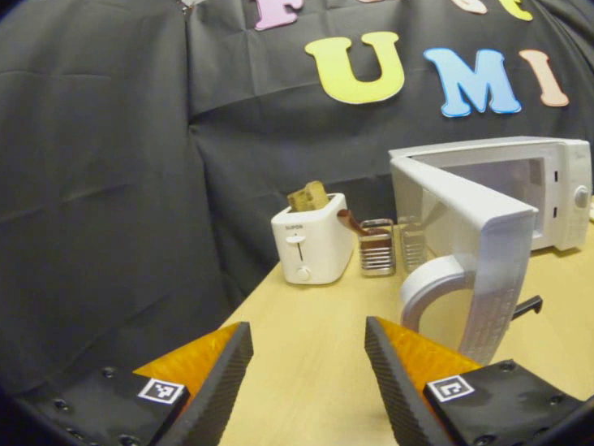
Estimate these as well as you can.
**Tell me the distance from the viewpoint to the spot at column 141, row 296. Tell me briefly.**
From the viewpoint of this photo, the spot at column 141, row 296 is 25.3 in away.

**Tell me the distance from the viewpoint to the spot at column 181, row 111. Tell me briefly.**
From the viewpoint of this photo, the spot at column 181, row 111 is 30.9 in away.

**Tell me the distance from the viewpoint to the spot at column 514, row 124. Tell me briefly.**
From the viewpoint of this photo, the spot at column 514, row 124 is 25.3 in away.

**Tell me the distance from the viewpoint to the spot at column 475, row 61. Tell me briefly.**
From the viewpoint of this photo, the spot at column 475, row 61 is 24.3 in away.

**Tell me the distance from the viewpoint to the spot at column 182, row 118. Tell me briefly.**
From the viewpoint of this photo, the spot at column 182, row 118 is 31.2 in away.

